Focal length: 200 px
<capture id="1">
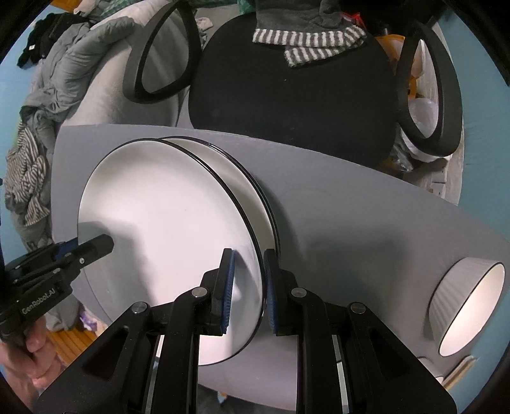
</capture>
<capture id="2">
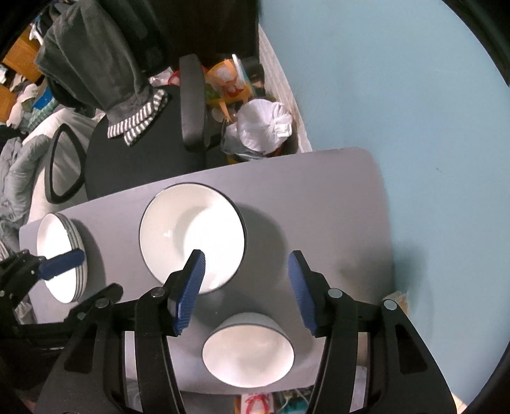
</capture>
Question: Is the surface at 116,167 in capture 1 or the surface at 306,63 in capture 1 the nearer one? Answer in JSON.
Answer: {"estimate": "surface at 116,167 in capture 1"}

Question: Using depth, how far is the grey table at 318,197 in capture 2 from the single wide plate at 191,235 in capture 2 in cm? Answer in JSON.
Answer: {"estimate_cm": 17.4}

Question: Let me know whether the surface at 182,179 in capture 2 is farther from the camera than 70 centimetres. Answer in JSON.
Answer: {"estimate": false}

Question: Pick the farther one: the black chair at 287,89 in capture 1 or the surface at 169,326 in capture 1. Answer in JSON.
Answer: {"estimate": "black chair at 287,89 in capture 1"}

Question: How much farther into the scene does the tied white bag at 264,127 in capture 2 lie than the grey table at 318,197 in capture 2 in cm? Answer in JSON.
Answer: {"estimate_cm": 36.6}

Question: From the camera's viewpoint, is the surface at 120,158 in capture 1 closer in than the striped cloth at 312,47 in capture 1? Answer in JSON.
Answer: {"estimate": true}

